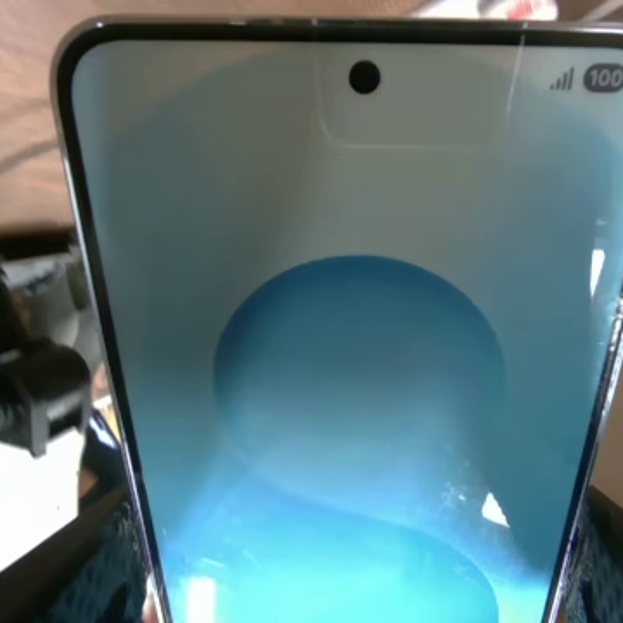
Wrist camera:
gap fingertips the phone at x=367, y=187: 0.056 meters.
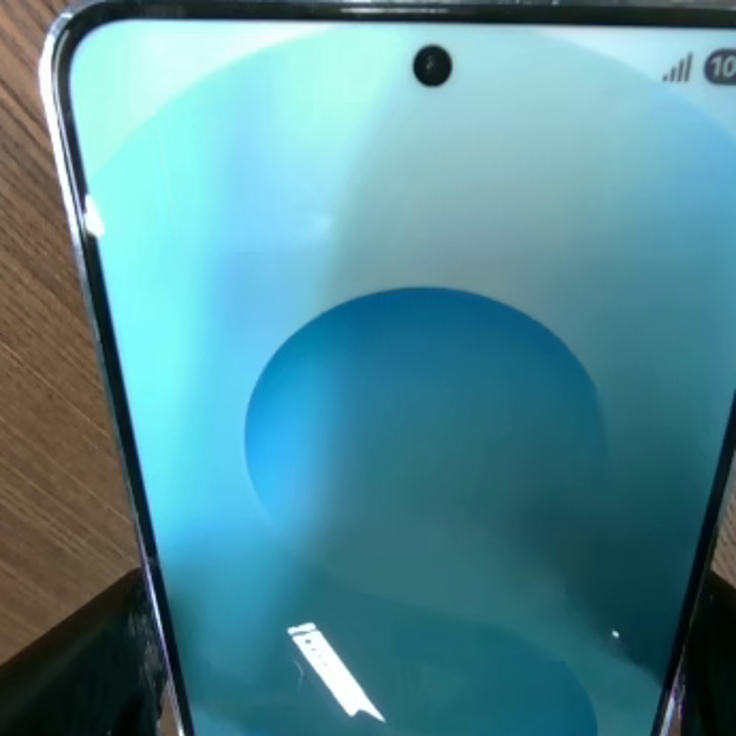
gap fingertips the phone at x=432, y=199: 0.057 meters.
